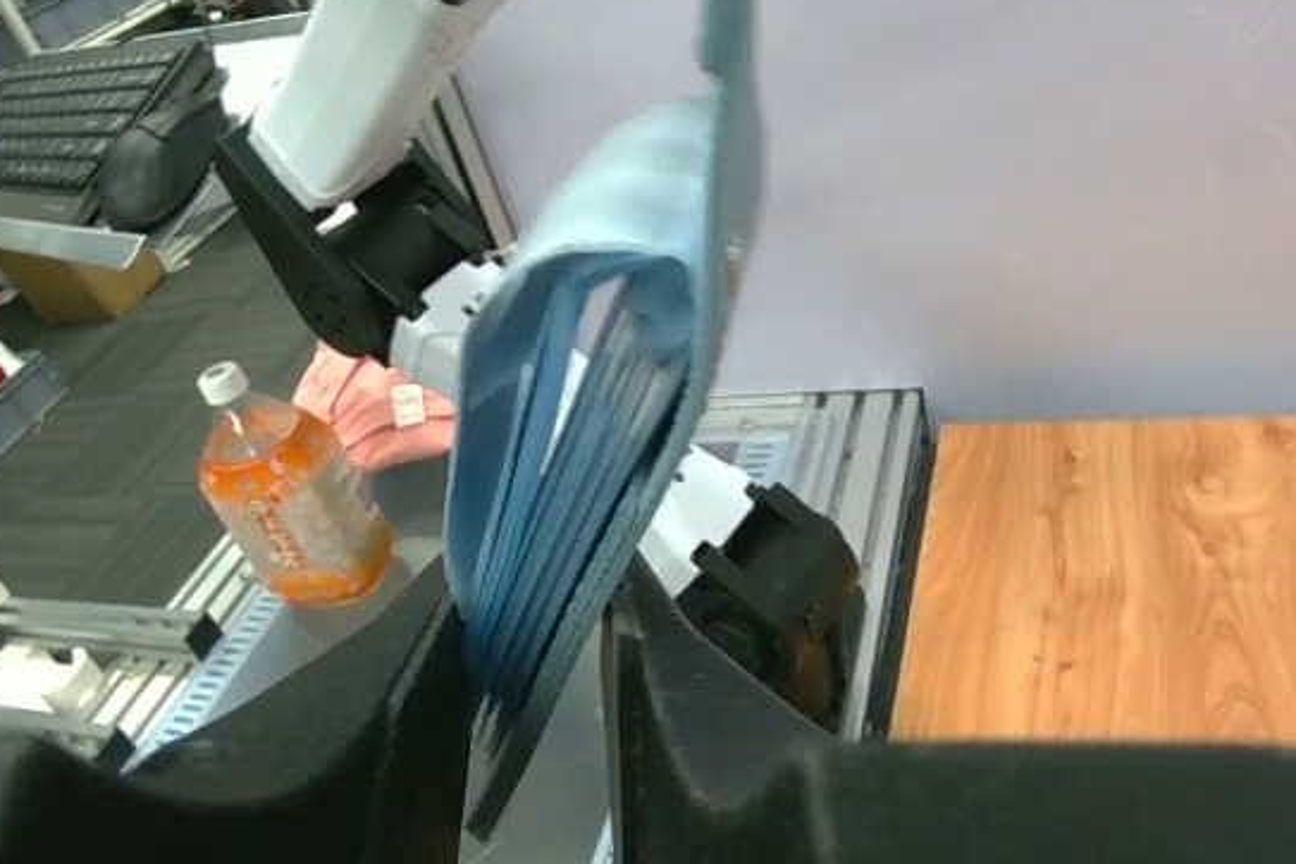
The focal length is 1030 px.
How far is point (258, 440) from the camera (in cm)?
71.9
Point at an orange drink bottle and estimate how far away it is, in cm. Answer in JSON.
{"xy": [287, 504], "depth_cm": 72.7}
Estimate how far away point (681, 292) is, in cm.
10.6
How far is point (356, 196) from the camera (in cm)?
50.0
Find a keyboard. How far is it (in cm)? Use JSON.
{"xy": [72, 99], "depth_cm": 69.2}
